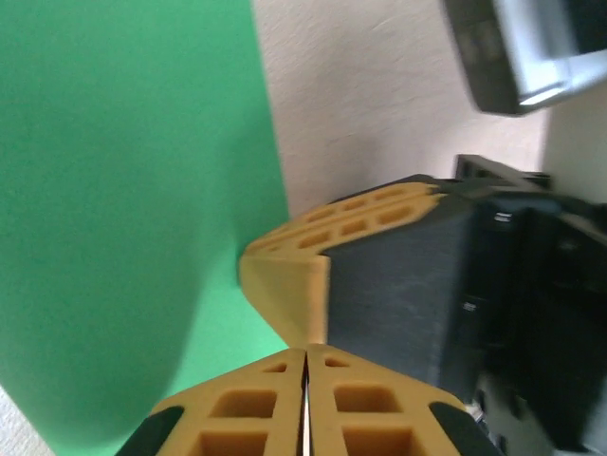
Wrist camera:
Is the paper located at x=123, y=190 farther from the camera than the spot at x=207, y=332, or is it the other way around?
Comparing the paper located at x=123, y=190 with the spot at x=207, y=332, the object at greater depth is the spot at x=207, y=332.

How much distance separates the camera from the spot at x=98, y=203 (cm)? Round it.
The spot at x=98, y=203 has a depth from the camera of 9 cm.

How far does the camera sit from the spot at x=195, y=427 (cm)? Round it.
From the viewpoint of this photo, the spot at x=195, y=427 is 6 cm away.

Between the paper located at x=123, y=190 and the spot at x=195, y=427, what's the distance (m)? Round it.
The distance of the paper located at x=123, y=190 from the spot at x=195, y=427 is about 0.06 m.

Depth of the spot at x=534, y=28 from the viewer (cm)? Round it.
In this image, the depth of the spot at x=534, y=28 is roughly 8 cm.

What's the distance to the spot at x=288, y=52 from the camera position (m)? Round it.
The range from the camera to the spot at x=288, y=52 is 0.11 m.

